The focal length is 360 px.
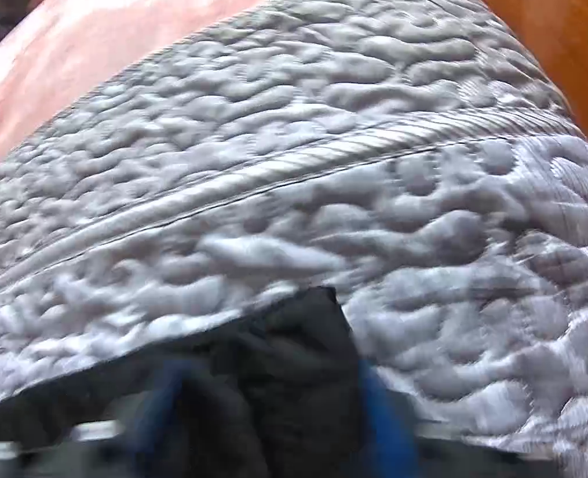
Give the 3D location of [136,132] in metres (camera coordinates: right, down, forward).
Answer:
(-0.099, -0.070, 0.205)

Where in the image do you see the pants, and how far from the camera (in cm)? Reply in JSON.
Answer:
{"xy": [295, 389], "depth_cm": 11.8}

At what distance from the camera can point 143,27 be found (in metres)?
0.276

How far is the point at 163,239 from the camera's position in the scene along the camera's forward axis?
0.540 feet

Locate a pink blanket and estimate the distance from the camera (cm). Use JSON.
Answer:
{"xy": [150, 1], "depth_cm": 30.4}

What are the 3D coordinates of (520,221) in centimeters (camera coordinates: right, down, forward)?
(8.9, -0.9, 11.9)

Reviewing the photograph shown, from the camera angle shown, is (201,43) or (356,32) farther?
(201,43)

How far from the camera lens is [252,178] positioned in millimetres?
161

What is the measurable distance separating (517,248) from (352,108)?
0.314 feet

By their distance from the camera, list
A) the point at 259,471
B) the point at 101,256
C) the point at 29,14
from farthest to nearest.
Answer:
the point at 29,14 > the point at 101,256 > the point at 259,471

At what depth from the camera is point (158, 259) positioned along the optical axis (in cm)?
16.1

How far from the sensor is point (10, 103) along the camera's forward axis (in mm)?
371

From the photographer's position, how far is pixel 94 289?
169 mm

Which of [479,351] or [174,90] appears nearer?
[479,351]

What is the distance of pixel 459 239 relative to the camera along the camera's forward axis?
12.4cm

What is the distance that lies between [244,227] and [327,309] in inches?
2.11

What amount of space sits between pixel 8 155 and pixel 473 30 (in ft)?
1.398

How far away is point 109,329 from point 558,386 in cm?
19.8

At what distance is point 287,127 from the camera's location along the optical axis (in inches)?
6.56
